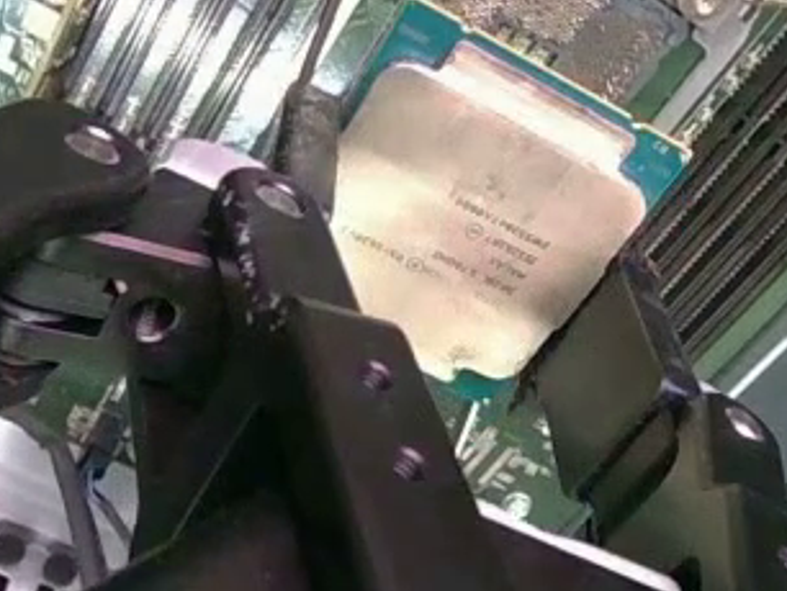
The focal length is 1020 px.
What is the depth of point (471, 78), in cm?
13.3
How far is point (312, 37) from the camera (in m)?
0.207
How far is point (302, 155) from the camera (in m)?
0.128
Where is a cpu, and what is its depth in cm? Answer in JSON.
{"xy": [495, 229], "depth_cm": 14.2}
